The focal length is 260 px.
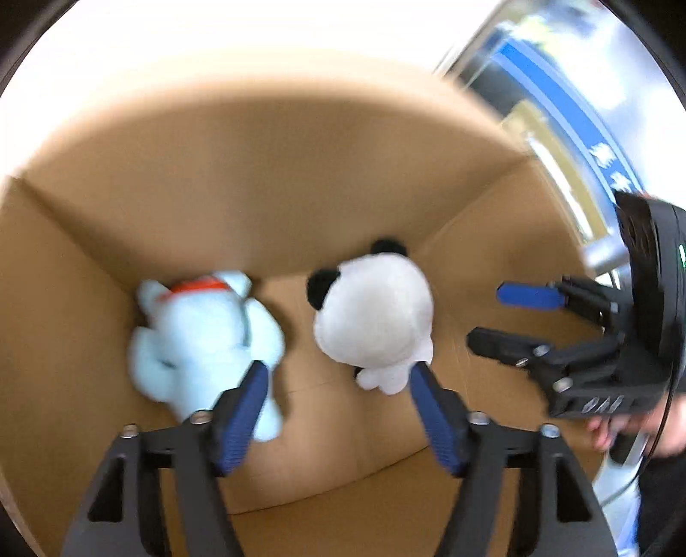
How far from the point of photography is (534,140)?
45.7 centimetres

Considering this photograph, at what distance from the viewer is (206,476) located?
0.166ft

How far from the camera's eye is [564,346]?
189mm

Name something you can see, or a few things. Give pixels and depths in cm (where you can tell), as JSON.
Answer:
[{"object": "open cardboard box", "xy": [257, 180], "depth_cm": 18.3}, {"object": "light blue plush toy", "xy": [206, 339]}, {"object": "white plush toy", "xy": [373, 317], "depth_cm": 30.3}]

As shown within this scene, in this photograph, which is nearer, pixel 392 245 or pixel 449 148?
pixel 449 148

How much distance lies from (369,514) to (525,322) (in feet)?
0.920

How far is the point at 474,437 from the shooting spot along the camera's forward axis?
0.223 ft

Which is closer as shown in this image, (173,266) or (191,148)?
(191,148)

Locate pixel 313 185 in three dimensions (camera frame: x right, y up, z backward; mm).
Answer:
(-23, 90, -209)

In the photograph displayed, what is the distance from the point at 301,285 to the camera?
0.407 metres

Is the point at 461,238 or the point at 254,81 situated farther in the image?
the point at 461,238

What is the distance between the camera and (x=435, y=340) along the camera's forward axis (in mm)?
392

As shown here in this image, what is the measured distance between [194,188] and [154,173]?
36mm

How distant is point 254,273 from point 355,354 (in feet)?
0.562

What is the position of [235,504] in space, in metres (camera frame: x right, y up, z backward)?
(-0.154, -0.312, -0.269)

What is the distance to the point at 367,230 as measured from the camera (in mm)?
312

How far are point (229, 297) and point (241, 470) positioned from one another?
253 millimetres

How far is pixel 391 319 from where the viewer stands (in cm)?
30.5
